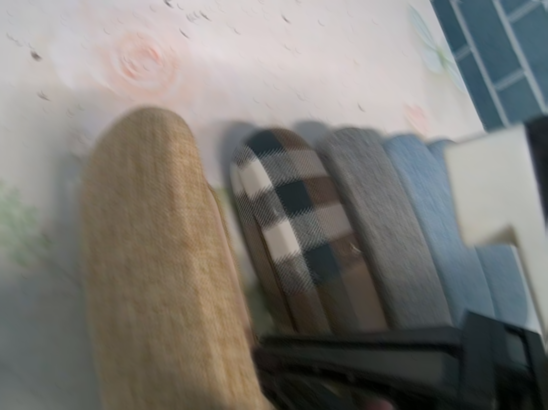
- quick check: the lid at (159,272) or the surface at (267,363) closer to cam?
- The lid at (159,272)
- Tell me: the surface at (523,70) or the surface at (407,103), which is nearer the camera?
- The surface at (407,103)
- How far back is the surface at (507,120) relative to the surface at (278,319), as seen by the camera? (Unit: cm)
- ~34.0 cm
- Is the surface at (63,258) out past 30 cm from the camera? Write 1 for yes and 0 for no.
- 0
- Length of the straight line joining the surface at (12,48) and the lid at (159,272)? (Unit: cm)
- ~14.0 cm
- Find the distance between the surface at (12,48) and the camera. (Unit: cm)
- ~17.0 cm
